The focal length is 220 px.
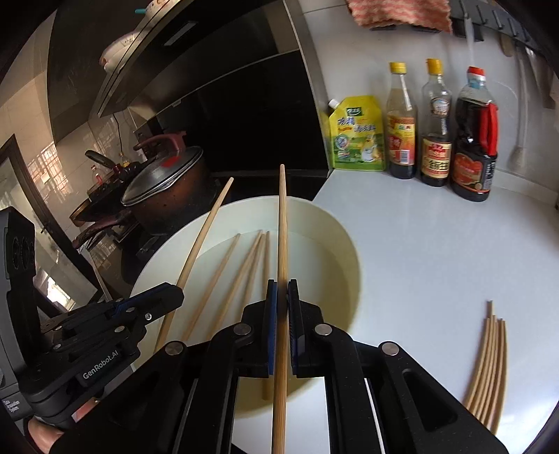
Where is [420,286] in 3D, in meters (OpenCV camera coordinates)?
(0.176, 0.060, 0.224)

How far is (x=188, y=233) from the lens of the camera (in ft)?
1.047

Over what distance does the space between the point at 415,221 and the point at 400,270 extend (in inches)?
4.26

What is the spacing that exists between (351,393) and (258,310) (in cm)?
5.8

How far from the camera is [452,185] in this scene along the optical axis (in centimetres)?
32.4

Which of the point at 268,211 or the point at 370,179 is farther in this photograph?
the point at 370,179

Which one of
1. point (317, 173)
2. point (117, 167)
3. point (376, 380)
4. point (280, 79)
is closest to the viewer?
point (376, 380)

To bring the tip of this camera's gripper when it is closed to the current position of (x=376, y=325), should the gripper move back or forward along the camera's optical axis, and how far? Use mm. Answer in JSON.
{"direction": "forward", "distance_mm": 81}

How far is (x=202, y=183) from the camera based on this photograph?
14.31 inches

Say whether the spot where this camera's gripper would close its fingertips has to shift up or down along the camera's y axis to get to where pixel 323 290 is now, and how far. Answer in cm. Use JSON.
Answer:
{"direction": "down", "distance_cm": 2.2}

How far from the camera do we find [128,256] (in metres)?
0.486

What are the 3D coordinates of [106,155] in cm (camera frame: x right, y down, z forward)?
(-119.3, -57.1, 102.7)

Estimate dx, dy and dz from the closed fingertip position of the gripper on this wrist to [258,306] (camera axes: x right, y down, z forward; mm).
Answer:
(-12, -5, -31)

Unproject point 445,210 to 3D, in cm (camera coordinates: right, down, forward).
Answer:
(29.4, -5.0, 29.7)

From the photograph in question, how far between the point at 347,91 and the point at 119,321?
53.2 centimetres

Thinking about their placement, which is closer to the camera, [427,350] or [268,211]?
[427,350]

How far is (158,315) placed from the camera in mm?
131

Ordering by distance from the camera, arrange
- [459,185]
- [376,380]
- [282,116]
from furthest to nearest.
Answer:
[282,116] → [459,185] → [376,380]

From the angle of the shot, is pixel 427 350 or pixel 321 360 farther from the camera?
pixel 427 350

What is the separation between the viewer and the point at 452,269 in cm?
22.1

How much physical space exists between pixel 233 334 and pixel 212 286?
22.1 centimetres

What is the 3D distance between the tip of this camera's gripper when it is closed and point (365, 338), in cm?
13.8

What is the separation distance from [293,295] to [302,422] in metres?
0.159

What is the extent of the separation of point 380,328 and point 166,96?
0.818 m

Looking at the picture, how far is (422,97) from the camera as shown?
0.879 ft

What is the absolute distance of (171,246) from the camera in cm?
30.5

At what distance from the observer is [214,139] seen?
0.567 m
